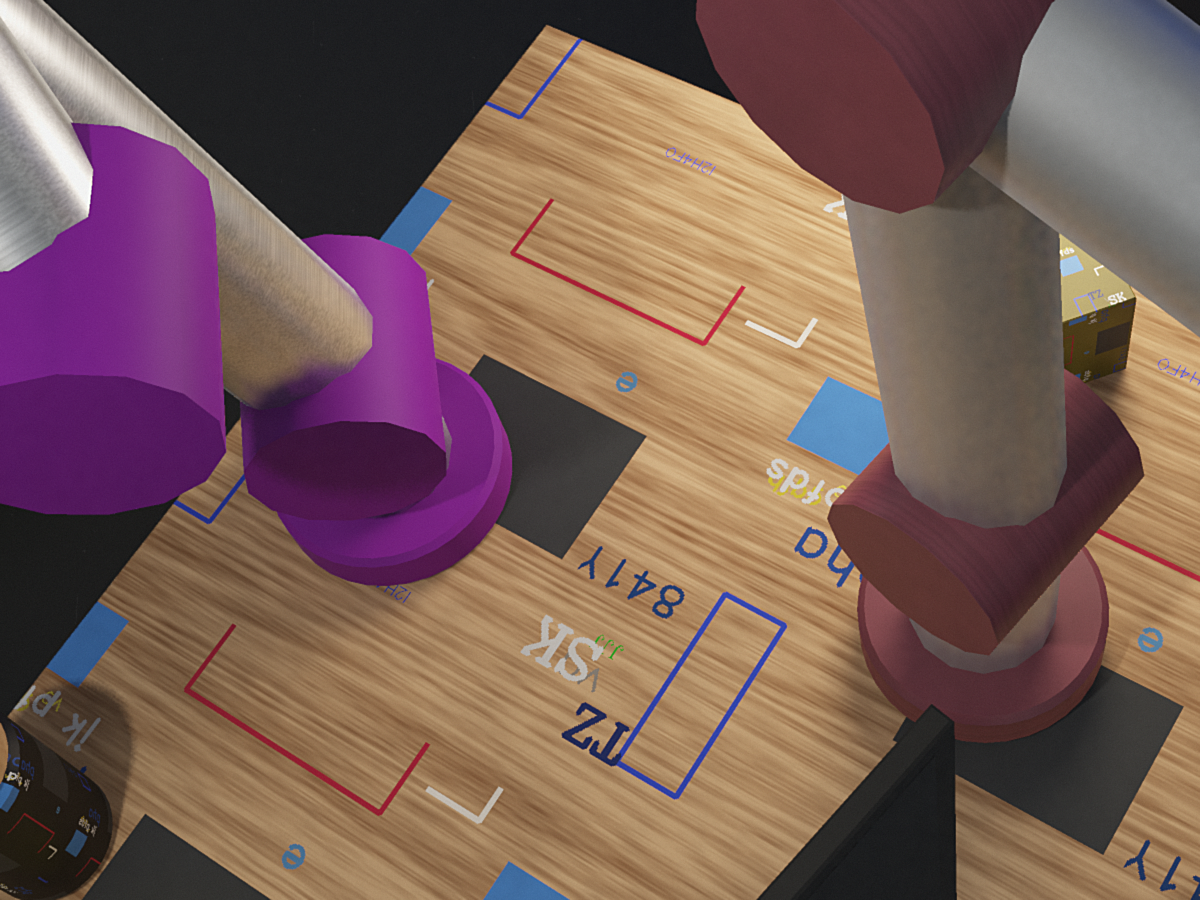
**nearer the camera? the spot at 715,64 or the spot at 232,412
Format: JSON**
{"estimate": "spot at 715,64"}

**What's the depth of the spot at 797,141 in this frame? (in mm) Format: JSON**
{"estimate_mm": 612}

**depth from camera for the spot at 350,385
(in mm) Format: JSON**
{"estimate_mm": 956}

**Measure the straight-line distance from the spot at 350,385 to the spot at 1027,202. (in mm) Format: JSON**
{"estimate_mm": 451}

**Find the depth of the spot at 915,695. (in mm) Format: JSON**
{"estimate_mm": 973}

**Tell me how far into the scene the spot at 1027,202 sits, measured from the camera. (in mm) Format: JSON**
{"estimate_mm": 596}

**The spot at 913,718 — depth? (in mm) Format: JSON**
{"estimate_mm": 994}

**Kindly provide the distance between the spot at 715,64 and the spot at 797,141. (in mm) Format: JSON**
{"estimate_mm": 37}

